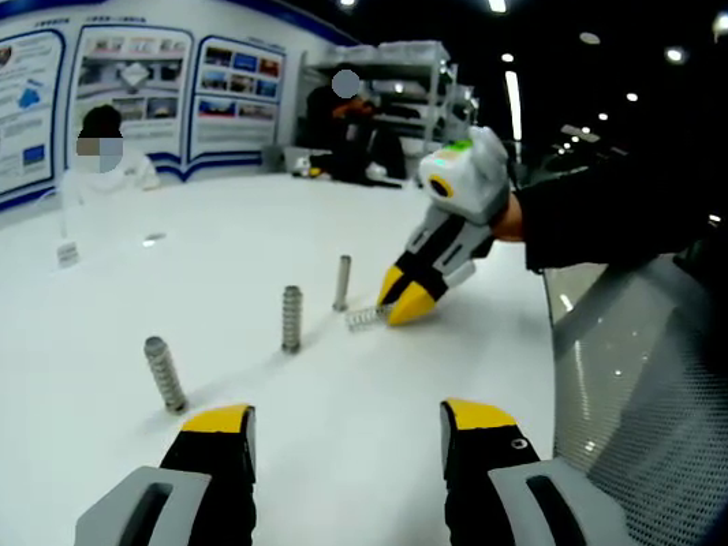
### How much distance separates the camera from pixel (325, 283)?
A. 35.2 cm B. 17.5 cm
A

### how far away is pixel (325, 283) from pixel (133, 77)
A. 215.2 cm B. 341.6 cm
A

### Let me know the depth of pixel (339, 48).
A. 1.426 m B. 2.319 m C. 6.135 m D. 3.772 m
B

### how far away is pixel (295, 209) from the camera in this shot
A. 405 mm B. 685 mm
B

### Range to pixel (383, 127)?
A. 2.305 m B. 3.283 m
A

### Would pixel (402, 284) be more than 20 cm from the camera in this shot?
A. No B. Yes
B

